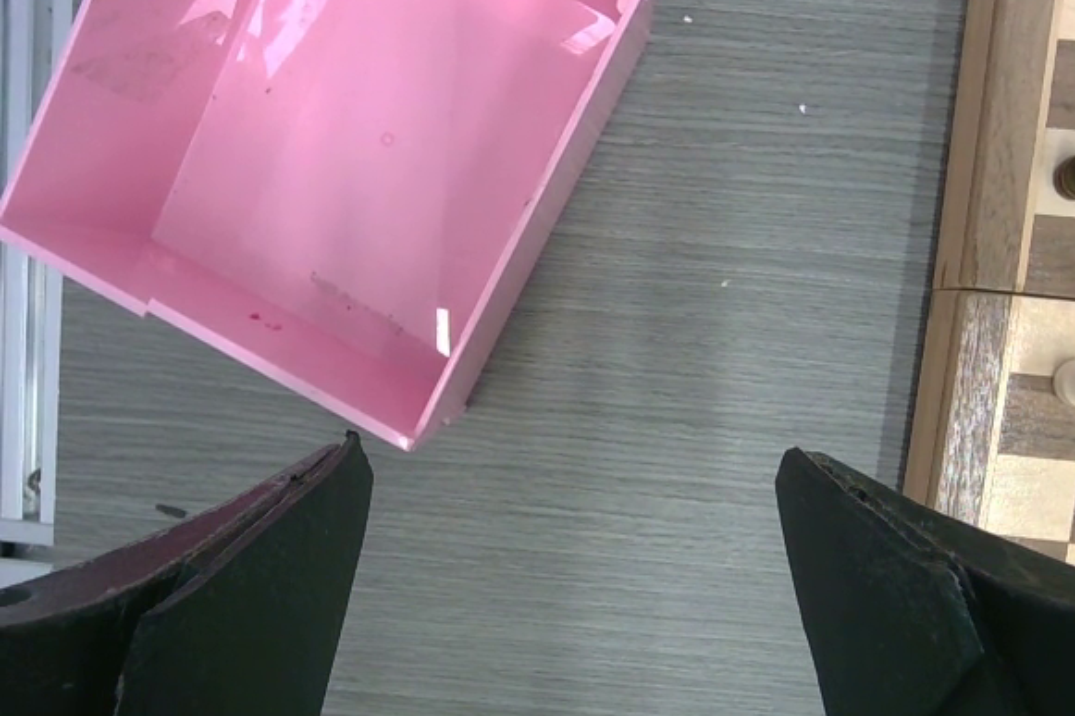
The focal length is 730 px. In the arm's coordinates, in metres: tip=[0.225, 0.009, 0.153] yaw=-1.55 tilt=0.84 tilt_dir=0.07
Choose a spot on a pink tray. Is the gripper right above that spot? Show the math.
Pink tray: at (309, 145)
Where the gripper would land: (599, 406)
Offset right in the image ≈ -0.112 m
Offset up in the image ≈ 0.103 m
Image right, in the arm's axes = (cos(yaw), sin(yaw)) = (cos(-1.55), sin(-1.55)) = (0.021, -1.000)
Image up, in the arm's axes = (-sin(yaw), cos(yaw)) = (1.000, 0.021)
Move = offset right × image right + offset up × image up = -0.112 × (0.021, -1.000) + 0.103 × (1.000, 0.021) = (0.101, 0.114) m
Target = tip + move = (0.225, 0.009) + (0.101, 0.114) = (0.326, 0.123) m
Distance to move = √(0.101² + 0.114²) = 0.152 m
Lined up (within 0.02 m)? 0.152 ≥ 0.02, so no
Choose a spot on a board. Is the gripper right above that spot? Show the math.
Board: at (1042, 278)
Where the gripper would land: (599, 406)
Offset right in the image ≈ 0.157 m
Offset up in the image ≈ 0.048 m
Image right, in the arm's axes = (cos(yaw), sin(yaw)) = (cos(-1.55), sin(-1.55)) = (0.021, -1.000)
Image up, in the arm's axes = (-sin(yaw), cos(yaw)) = (1.000, 0.021)
Move = offset right × image right + offset up × image up = 0.157 × (0.021, -1.000) + 0.048 × (1.000, 0.021) = (0.051, -0.156) m
Target = tip + move = (0.225, 0.009) + (0.051, -0.156) = (0.276, -0.147) m
Distance to move = √(0.051² + (-0.156)²) = 0.164 m
Lined up (within 0.02 m)? 0.164 ≥ 0.02, so no
